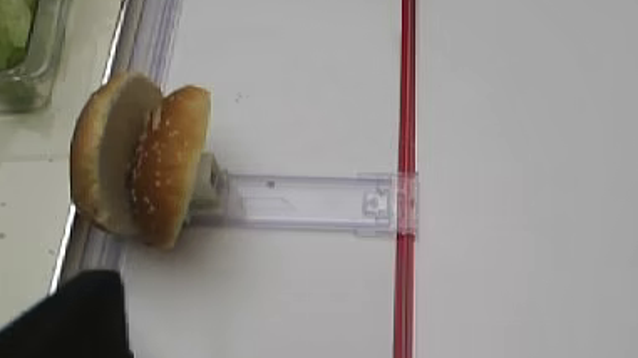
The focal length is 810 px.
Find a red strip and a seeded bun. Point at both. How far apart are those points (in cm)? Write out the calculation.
Red strip: pixel (406, 240), depth ≈ 47.5 cm
Seeded bun: pixel (174, 134), depth ≈ 41.1 cm
Gap across the image ≈ 13.3 cm
Depth gap = 47.5 - 41.1 = 6.4 cm
Straight-line distance = √(gap across the image² + depth gap²) = √(13.3² + 6.4²) = 14.8 cm
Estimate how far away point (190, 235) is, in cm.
47.3
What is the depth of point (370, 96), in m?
0.53
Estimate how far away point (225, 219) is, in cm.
47.8
